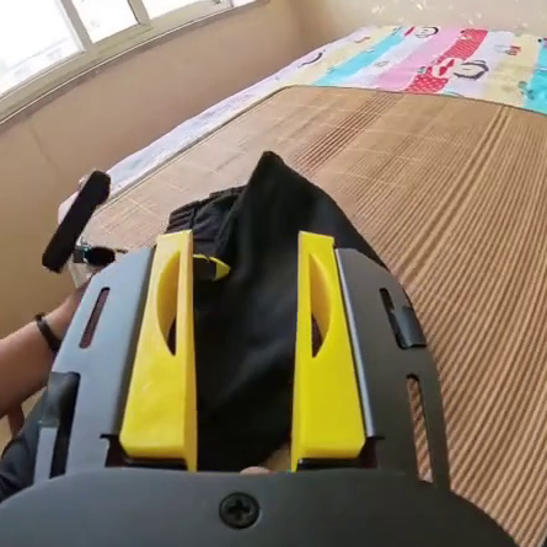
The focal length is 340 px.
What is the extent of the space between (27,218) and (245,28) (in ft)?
4.298

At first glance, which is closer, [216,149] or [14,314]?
[216,149]

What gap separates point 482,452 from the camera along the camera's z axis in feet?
0.880

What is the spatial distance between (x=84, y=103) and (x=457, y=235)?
133.3 cm

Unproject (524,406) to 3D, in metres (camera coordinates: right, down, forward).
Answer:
(0.250, 0.134, 0.281)

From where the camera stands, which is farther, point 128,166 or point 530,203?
point 128,166

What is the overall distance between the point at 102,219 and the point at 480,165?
2.537 feet

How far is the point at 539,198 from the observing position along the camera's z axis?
440mm

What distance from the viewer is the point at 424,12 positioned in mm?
1132

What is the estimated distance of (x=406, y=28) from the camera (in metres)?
1.197

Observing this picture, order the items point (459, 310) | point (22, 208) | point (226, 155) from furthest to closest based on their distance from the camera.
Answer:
1. point (22, 208)
2. point (226, 155)
3. point (459, 310)

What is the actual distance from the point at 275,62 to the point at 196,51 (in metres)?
0.461

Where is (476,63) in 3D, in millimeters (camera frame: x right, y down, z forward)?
(616, -598, 806)

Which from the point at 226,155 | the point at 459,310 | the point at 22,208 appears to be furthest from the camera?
the point at 22,208

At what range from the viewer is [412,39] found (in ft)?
3.521

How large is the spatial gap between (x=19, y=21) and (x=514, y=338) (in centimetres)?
172.8

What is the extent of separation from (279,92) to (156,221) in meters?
0.629

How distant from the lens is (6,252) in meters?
1.108

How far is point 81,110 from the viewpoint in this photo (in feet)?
3.634

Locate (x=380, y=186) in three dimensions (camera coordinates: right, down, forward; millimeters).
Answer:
(183, -145, 560)

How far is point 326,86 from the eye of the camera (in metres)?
0.935

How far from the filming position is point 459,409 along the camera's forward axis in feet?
0.991

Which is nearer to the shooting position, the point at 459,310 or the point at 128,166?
the point at 459,310
